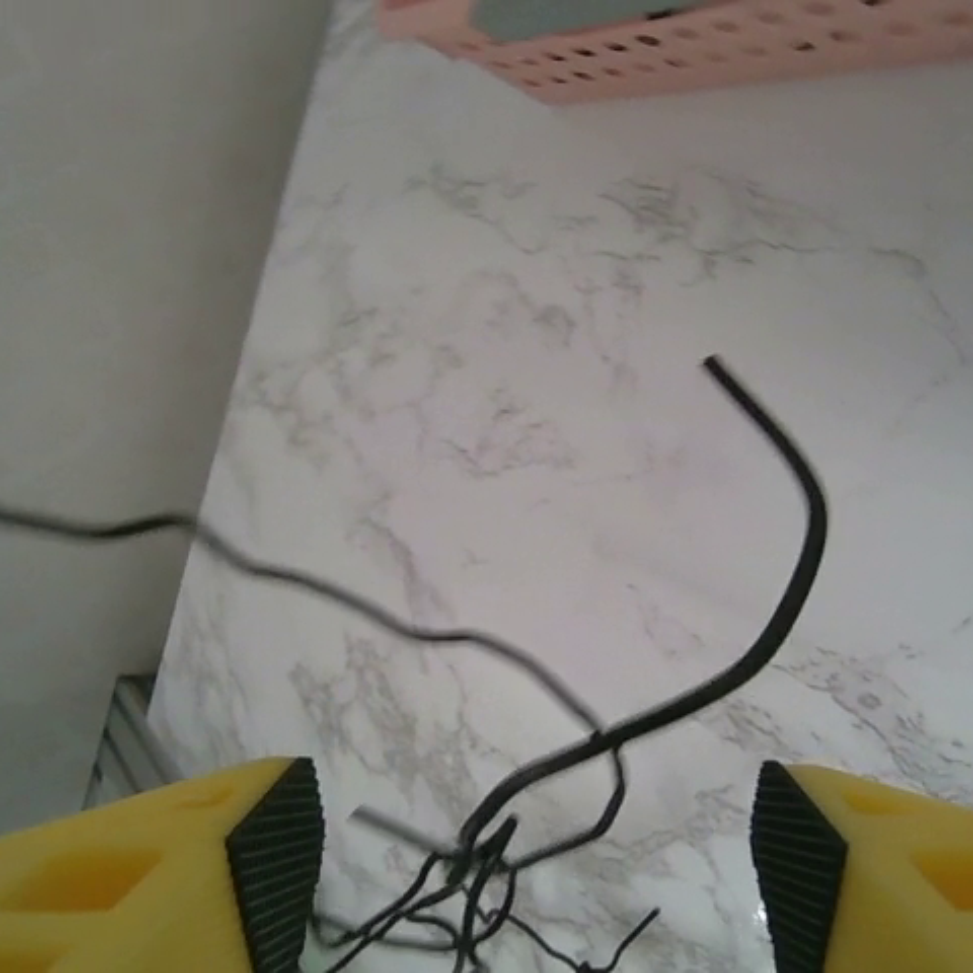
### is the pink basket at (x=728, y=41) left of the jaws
No

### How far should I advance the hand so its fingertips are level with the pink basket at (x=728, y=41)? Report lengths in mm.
201 mm

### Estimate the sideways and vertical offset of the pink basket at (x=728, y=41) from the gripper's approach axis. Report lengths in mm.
55 mm right / 90 mm up

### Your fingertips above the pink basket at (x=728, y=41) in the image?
No

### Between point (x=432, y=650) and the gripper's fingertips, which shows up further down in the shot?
The gripper's fingertips

